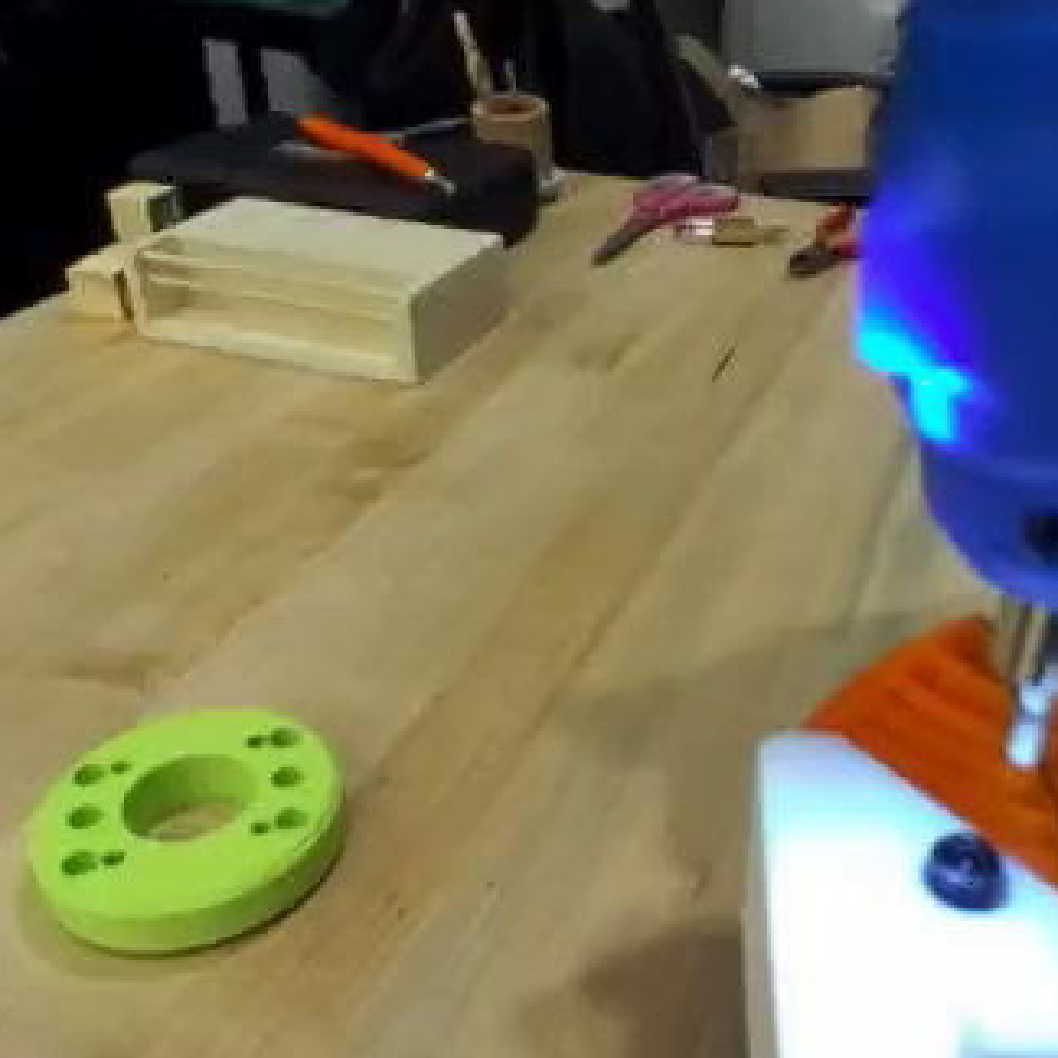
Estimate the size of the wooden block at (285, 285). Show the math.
Actual span ≈ 21.2 cm
Endpoints: (130, 263), (502, 316)
Span in the image = sqrt((502 - 130)^2 + (316 - 263)^2) = 376 px
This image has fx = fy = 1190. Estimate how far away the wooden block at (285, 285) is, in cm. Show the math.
Distance = focal length * actual span / span in the image = 1190 * 21.2 / 376 = 67.1 cm
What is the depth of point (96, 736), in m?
0.410
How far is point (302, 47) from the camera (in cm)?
169.6
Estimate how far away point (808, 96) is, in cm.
154.8
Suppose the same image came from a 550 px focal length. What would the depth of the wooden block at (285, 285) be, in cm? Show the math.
Distance = focal length * actual span / span in the image = 550 * 21.2 / 376 = 31.0 cm
